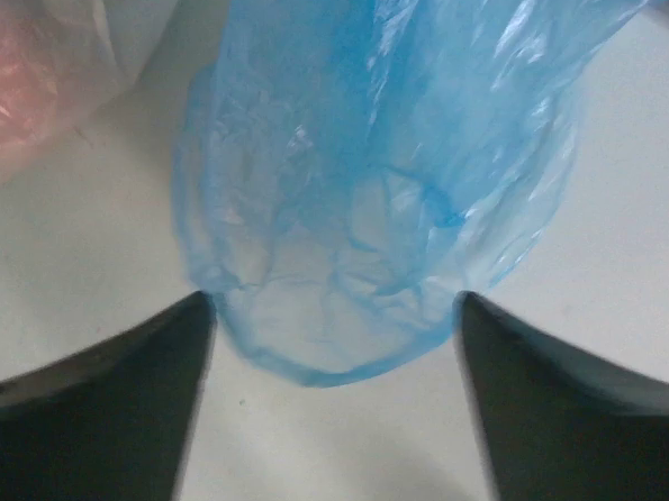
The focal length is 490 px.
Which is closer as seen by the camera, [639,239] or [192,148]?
[639,239]

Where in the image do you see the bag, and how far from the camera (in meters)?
(378, 176), 0.244 meters

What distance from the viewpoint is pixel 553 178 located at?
0.738 feet

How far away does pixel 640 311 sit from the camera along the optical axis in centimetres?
21.4

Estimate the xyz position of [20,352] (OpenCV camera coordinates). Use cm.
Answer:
(-21.2, 6.9, 32.6)

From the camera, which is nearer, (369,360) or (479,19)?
(479,19)

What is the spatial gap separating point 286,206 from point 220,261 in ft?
0.174

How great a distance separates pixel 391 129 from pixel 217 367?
0.580 feet

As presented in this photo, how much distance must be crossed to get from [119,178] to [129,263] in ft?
0.178

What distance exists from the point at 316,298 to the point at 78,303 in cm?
16.4

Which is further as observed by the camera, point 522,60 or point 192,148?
point 192,148

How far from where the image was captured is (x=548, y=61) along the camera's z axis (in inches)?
8.77

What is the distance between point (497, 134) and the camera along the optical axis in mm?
229

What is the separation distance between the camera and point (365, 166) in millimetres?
244

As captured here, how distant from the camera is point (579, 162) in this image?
222 mm

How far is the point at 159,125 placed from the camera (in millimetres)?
295

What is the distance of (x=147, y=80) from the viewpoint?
0.298 meters

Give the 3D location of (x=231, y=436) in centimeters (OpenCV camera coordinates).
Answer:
(-1.7, 3.1, 8.1)
